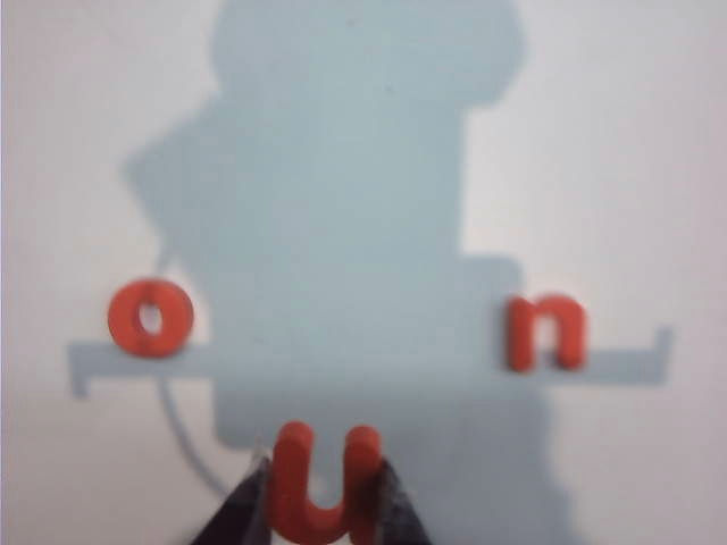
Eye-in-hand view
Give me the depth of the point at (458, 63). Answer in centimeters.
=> 13.8 cm.
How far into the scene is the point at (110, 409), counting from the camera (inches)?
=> 6.4 in.
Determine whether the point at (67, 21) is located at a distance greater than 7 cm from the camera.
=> Yes.
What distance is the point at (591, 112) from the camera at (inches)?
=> 5.5 in.
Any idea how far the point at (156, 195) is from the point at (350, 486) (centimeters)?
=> 9.8 cm.
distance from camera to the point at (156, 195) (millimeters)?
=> 148 mm.
